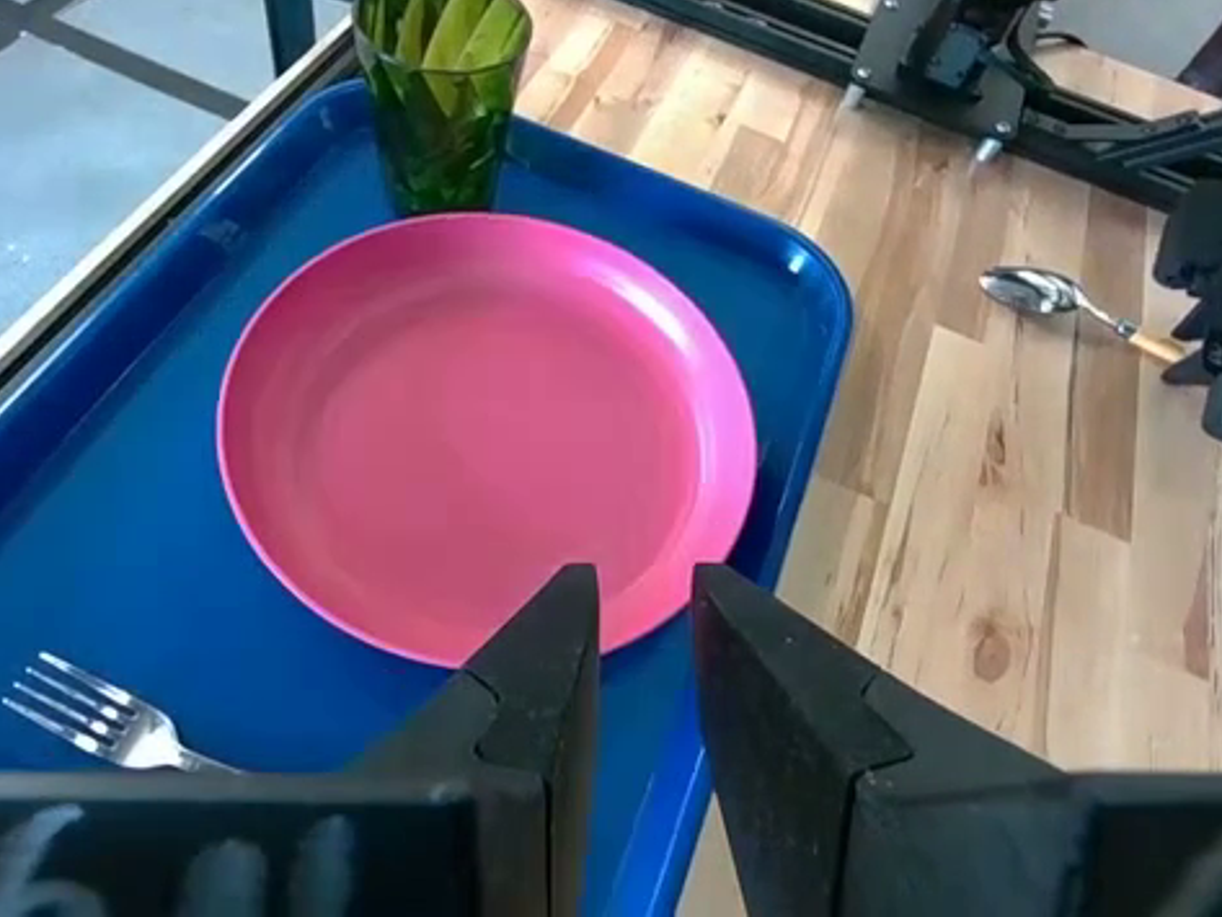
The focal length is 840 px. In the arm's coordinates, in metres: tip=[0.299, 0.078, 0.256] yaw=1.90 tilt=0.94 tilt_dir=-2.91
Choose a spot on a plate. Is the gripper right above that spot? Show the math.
Plate: pixel (486, 422)
Spot straight below the gripper: (518, 876)
Offset right in the picture: about -0.026 m
Offset up in the picture: about 0.206 m
Picture right, in the arm's axes = (cos(yaw), sin(yaw)) = (cos(1.90), sin(1.90)) = (-0.323, 0.946)
Picture up, in the arm's axes = (-sin(yaw), cos(yaw)) = (-0.946, -0.323)
Move = offset right * picture right + offset up * picture up = -0.026 * (-0.323, 0.946) + 0.206 * (-0.946, -0.323) = (-0.186, -0.091) m
New position = tip + move = (0.299, 0.078) + (-0.186, -0.091) = (0.113, -0.013) m
Length of the move = sqrt((-0.186)^2 + (-0.091)^2) = 0.207 m
Lined up (within 0.02 m)? 0.207 >= 0.02, so no
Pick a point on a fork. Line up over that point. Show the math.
Fork: pixel (63, 698)
Spot straight below the gripper: (518, 876)
Offset right in the picture: about -0.189 m
Offset up in the picture: about 0.060 m
Picture right, in the arm's axes = (cos(yaw), sin(yaw)) = (cos(1.90), sin(1.90)) = (-0.323, 0.946)
Picture up, in the arm's axes = (-sin(yaw), cos(yaw)) = (-0.946, -0.323)
Move = offset right * picture right + offset up * picture up = -0.189 * (-0.323, 0.946) + 0.060 * (-0.946, -0.323) = (0.004, -0.198) m
New position = tip + move = (0.299, 0.078) + (0.004, -0.198) = (0.303, -0.120) m
Length of the move = sqrt(0.004^2 + (-0.198)^2) = 0.198 m
Lined up before moving (within 0.02 m)? 0.198 >= 0.02, so no
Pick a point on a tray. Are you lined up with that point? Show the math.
Tray: pixel (34, 556)
Spot straight below the gripper: (518, 876)
Offset right in the picture: about -0.219 m
Offset up in the picture: about 0.121 m
Picture right, in the arm's axes = (cos(yaw), sin(yaw)) = (cos(1.90), sin(1.90)) = (-0.323, 0.946)
Picture up, in the arm's axes = (-sin(yaw), cos(yaw)) = (-0.946, -0.323)
Move = offset right * picture right + offset up * picture up = -0.219 * (-0.323, 0.946) + 0.121 * (-0.946, -0.323) = (-0.044, -0.246) m
New position = tip + move = (0.299, 0.078) + (-0.044, -0.246) = (0.255, -0.168) m
Length of the move = sqrt((-0.044)^2 + (-0.246)^2) = 0.250 m
Lined up (within 0.02 m)? 0.250 >= 0.02, so no
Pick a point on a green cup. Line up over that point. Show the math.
Green cup: pixel (443, 37)
Spot straight below the gripper: (518, 876)
Offset right in the picture: about -0.064 m
Offset up in the picture: about 0.395 m
Picture right, in the arm's axes = (cos(yaw), sin(yaw)) = (cos(1.90), sin(1.90)) = (-0.323, 0.946)
Picture up, in the arm's axes = (-sin(yaw), cos(yaw)) = (-0.946, -0.323)
Move = offset right * picture right + offset up * picture up = -0.064 * (-0.323, 0.946) + 0.395 * (-0.946, -0.323) = (-0.353, -0.188) m
New position = tip + move = (0.299, 0.078) + (-0.353, -0.188) = (-0.054, -0.110) m
Length of the move = sqrt((-0.353)^2 + (-0.188)^2) = 0.400 m
Lined up before moving (within 0.02 m)? 0.400 >= 0.02, so no
